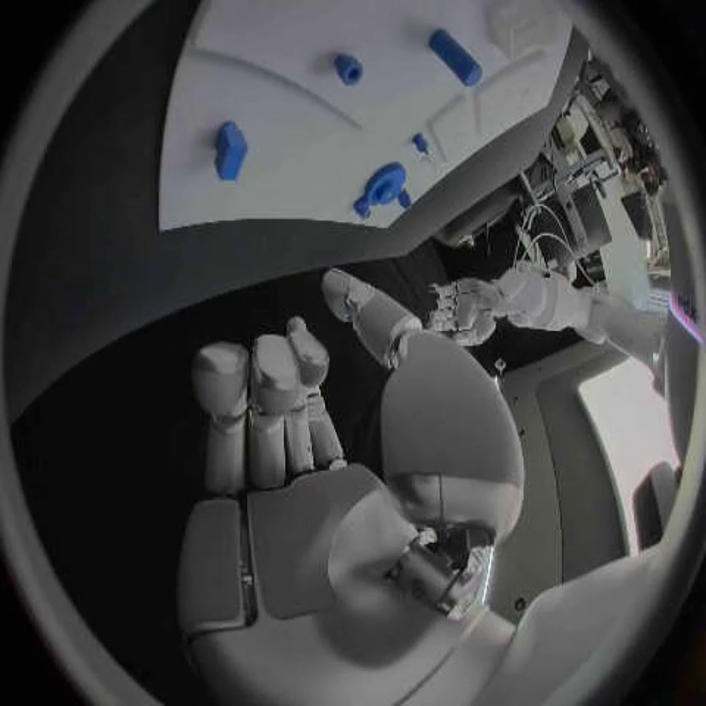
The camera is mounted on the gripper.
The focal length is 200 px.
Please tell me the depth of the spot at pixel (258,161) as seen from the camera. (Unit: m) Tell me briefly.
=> From the viewpoint of this photo, the spot at pixel (258,161) is 0.116 m away.
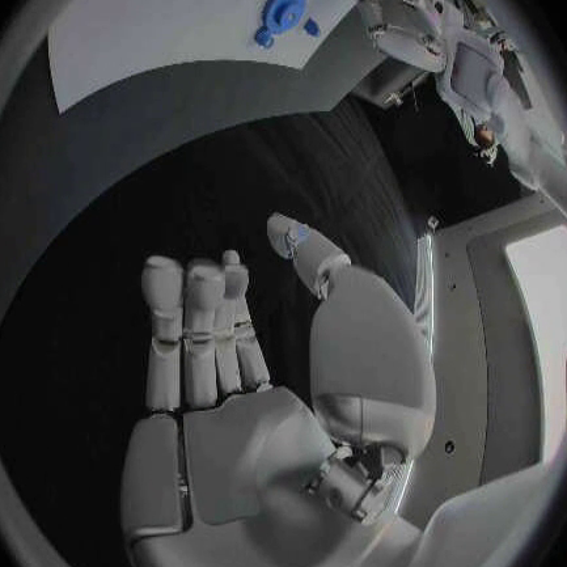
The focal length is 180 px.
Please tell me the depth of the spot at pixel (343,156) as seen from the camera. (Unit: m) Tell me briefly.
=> From the viewpoint of this photo, the spot at pixel (343,156) is 1.378 m away.
